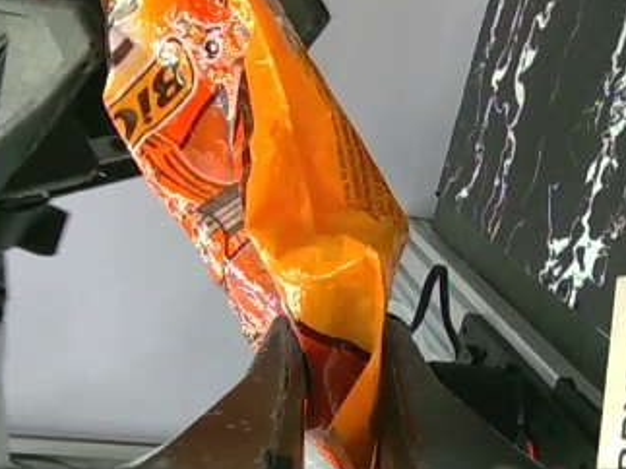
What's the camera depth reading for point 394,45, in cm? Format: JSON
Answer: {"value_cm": 72.6}
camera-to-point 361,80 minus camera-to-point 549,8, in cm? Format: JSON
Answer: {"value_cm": 17.8}
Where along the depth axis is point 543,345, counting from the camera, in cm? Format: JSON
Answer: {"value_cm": 50.5}
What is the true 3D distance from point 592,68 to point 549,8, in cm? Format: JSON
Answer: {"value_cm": 8.6}
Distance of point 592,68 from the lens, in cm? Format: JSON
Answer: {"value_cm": 49.1}
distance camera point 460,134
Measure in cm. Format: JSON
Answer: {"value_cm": 67.8}
